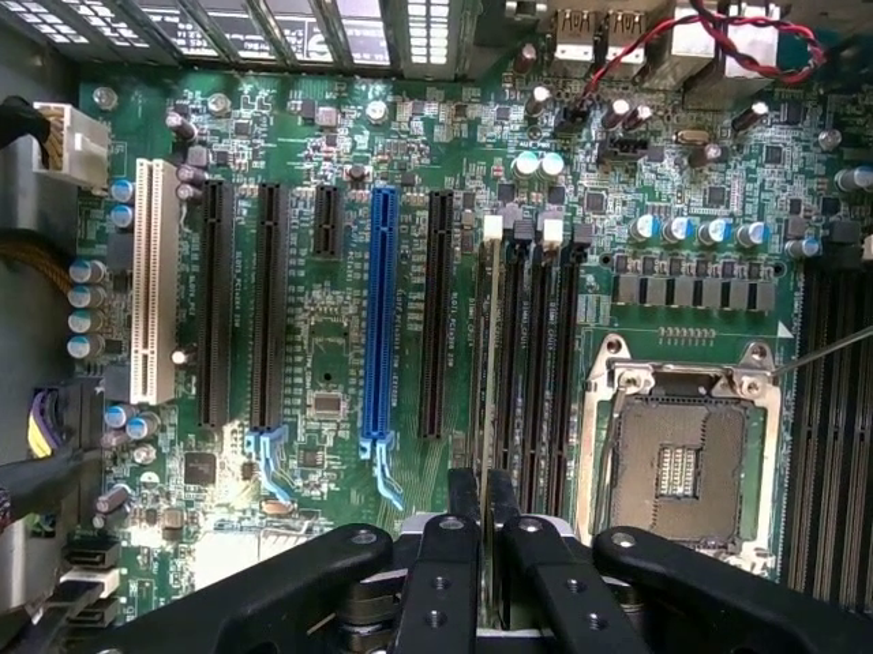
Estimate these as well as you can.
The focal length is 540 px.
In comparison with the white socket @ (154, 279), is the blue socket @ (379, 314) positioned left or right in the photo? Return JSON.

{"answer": "right"}

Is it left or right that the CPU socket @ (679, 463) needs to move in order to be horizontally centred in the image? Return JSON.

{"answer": "left"}

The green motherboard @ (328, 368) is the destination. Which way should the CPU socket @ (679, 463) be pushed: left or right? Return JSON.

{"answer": "left"}

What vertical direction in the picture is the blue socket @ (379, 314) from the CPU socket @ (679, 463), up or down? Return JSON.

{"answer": "up"}

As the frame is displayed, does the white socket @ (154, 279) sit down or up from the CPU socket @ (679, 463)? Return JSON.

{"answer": "up"}

